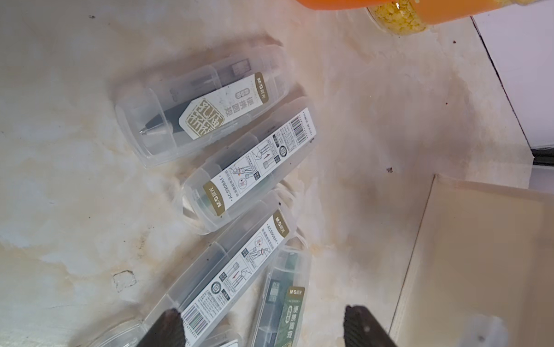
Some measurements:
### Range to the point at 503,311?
I'd say 35.0 cm.

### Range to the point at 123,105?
I'd say 18.0 cm.

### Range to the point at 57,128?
I'd say 16.3 cm.

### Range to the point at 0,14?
I'd say 14.2 cm.

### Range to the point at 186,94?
I'd say 19.2 cm.

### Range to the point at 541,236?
I'd say 35.7 cm.

